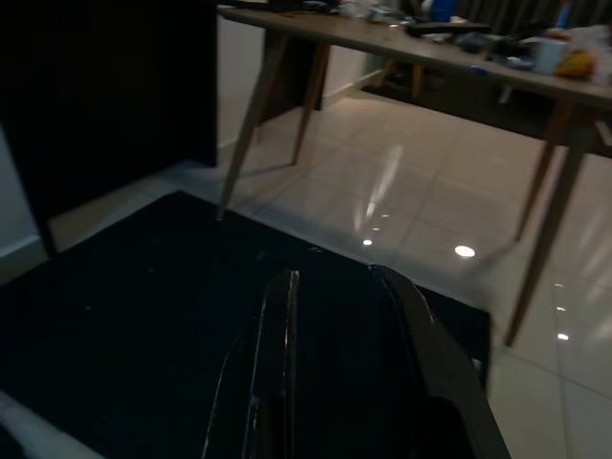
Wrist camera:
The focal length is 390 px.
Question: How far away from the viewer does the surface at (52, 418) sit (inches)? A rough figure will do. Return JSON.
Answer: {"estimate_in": 31}

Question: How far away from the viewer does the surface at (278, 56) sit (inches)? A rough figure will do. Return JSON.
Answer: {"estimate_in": 46}

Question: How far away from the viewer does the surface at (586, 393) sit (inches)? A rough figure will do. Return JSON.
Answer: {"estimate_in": 40}

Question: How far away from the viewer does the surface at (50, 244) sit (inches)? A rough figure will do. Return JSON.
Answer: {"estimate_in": 45}

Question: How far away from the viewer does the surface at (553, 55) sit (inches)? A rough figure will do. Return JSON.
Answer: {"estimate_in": 35}

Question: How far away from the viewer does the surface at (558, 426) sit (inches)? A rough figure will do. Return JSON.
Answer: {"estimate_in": 37}

